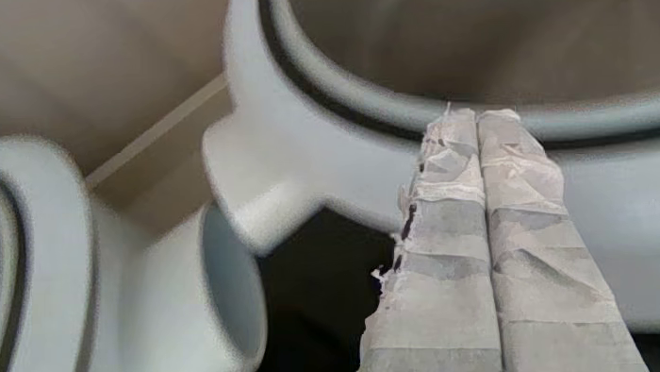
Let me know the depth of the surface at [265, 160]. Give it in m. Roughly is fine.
Roughly 0.26 metres.
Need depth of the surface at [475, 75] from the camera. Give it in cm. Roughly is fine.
Roughly 31 centimetres.
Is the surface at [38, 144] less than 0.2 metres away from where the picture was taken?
No.
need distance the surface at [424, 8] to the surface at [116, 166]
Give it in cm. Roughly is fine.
Roughly 25 centimetres.
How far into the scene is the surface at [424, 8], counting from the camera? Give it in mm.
Roughly 341 millimetres.
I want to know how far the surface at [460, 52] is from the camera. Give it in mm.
Roughly 321 millimetres.
